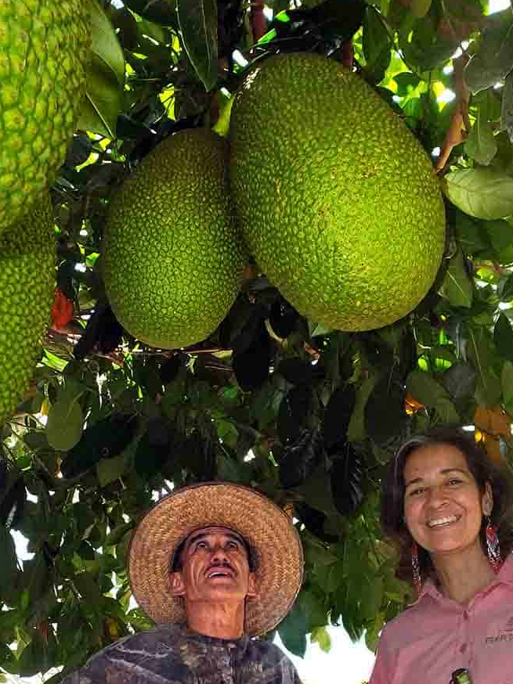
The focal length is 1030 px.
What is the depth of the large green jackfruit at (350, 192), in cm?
114.3
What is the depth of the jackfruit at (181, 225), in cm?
132.9
